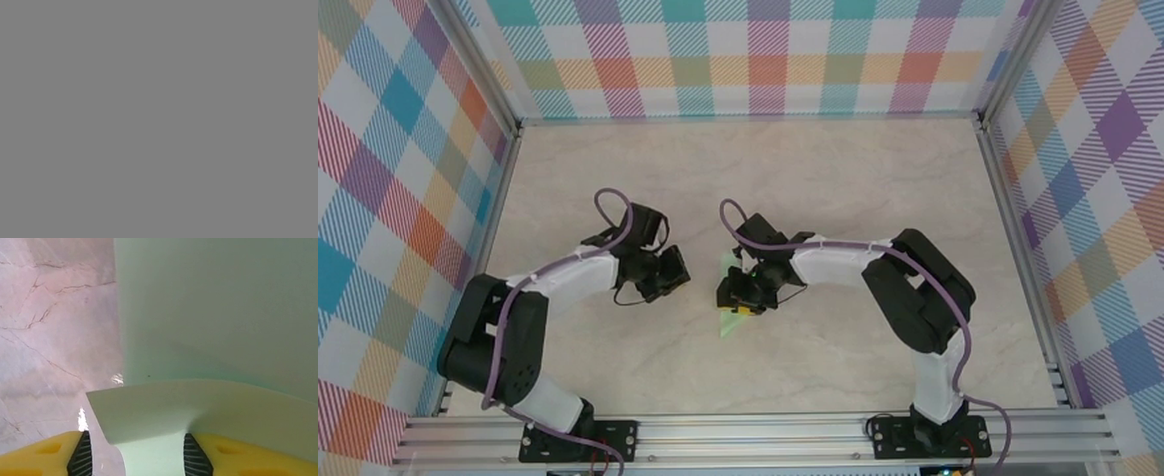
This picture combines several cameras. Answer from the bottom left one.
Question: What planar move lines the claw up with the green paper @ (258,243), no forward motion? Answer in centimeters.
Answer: right by 2.1, up by 5.9

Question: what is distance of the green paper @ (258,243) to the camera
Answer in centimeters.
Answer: 6.0

